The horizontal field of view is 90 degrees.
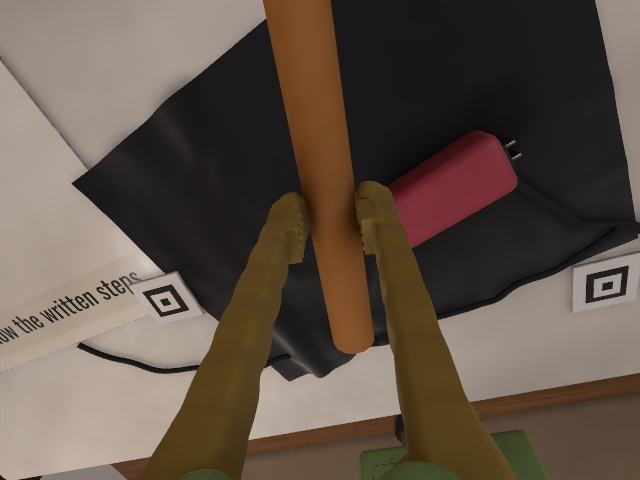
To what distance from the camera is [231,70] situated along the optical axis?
27.0cm

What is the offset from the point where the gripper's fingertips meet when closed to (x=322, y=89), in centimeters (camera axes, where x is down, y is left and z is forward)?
(-4.8, 0.5, -3.7)

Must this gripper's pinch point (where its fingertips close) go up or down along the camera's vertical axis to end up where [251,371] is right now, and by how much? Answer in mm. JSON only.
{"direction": "down", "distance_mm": 49}

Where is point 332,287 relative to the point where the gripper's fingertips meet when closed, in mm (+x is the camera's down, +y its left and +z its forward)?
(43, -1, 10)

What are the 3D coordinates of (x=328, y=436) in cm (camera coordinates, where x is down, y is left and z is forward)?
(107.4, -4.6, 174.1)

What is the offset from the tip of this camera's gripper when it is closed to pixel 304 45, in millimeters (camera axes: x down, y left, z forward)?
(-62, 13, -45)

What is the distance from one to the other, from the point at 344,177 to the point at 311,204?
0.022 meters

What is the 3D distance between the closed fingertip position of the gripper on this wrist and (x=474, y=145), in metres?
0.154

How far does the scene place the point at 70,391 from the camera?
0.480 meters

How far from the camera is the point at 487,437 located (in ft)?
0.175

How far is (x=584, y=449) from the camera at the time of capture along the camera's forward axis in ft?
4.512

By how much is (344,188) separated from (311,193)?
0.017 metres

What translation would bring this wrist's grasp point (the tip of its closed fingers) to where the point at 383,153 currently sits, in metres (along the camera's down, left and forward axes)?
(-0.065, -0.053, 0.124)

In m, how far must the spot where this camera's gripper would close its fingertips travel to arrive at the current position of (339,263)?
0.029

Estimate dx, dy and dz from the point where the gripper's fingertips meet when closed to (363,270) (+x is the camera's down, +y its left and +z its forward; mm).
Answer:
(33, -19, 12)

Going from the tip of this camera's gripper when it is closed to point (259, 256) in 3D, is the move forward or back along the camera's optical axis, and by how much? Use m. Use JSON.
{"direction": "back", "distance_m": 0.049}

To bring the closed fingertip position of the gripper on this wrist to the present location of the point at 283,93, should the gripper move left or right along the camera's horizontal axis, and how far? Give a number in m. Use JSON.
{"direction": "left", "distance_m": 0.023}

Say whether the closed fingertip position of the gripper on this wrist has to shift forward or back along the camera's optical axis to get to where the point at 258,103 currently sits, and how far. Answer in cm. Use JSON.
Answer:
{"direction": "forward", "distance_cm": 10.8}

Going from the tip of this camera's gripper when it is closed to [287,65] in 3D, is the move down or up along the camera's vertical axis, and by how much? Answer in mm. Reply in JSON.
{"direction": "up", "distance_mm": 57}

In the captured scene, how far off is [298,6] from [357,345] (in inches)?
7.01
